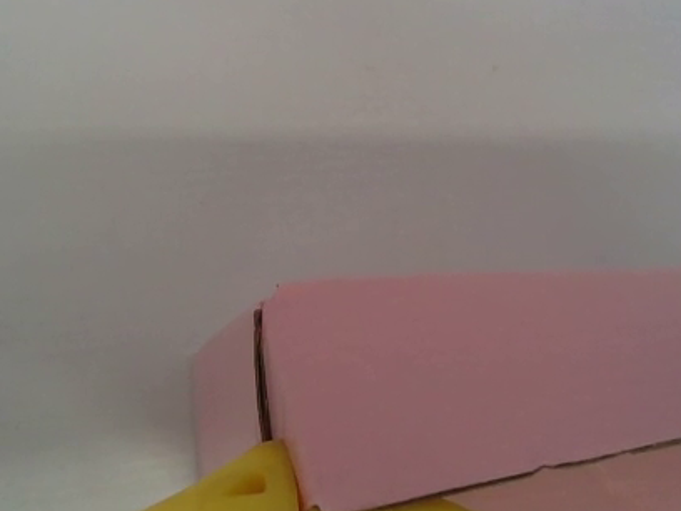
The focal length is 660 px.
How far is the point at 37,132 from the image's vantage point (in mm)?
181

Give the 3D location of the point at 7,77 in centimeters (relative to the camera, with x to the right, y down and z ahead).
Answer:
(-9.6, -5.1, 18.1)

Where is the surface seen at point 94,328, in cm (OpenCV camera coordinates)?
(-6.8, 2.0, 17.6)

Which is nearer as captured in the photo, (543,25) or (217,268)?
(217,268)

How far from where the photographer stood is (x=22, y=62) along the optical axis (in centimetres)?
18.3

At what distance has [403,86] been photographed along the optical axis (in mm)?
219

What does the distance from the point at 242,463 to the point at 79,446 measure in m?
0.103

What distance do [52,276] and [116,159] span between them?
3.8 centimetres

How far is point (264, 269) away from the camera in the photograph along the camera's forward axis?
0.633 ft

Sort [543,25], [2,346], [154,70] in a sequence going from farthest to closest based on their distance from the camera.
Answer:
1. [543,25]
2. [154,70]
3. [2,346]

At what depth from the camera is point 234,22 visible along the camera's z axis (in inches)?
8.09

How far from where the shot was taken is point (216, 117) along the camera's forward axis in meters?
0.198

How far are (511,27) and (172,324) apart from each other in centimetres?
15.8

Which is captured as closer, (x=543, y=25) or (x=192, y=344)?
(x=192, y=344)

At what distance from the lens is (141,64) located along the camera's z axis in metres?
0.194

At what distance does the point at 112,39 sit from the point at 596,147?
16.8 cm

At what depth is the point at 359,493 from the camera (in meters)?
0.078

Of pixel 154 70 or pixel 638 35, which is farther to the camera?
pixel 638 35

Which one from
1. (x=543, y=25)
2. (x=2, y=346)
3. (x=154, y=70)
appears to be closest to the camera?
(x=2, y=346)

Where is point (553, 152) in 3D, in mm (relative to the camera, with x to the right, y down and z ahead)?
(74, -36, 231)

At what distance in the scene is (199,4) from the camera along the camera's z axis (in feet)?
0.667

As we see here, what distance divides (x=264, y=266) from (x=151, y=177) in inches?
1.66

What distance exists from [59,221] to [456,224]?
0.122 m
